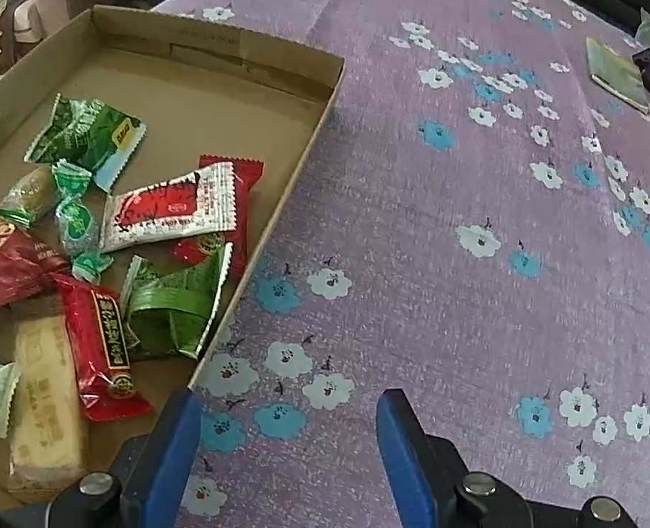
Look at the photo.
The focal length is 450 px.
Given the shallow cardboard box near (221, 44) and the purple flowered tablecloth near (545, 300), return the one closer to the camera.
the purple flowered tablecloth
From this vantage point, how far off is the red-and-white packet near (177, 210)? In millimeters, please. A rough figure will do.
200 mm
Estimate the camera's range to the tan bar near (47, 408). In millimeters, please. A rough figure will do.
152 mm
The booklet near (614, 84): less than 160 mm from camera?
no
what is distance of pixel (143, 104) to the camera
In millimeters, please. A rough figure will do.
259 mm
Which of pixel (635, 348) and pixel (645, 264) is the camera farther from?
pixel (645, 264)
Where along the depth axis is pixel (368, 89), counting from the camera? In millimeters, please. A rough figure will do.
303 mm
